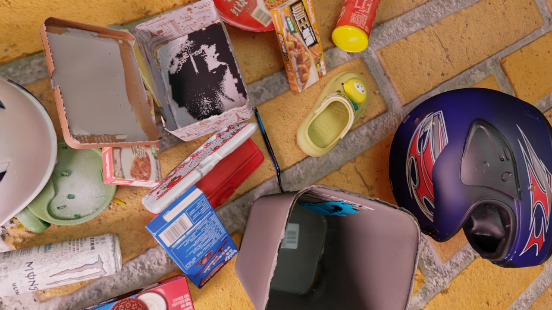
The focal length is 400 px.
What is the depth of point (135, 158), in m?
0.555
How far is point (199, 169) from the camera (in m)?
0.552
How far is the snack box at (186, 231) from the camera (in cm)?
57.2
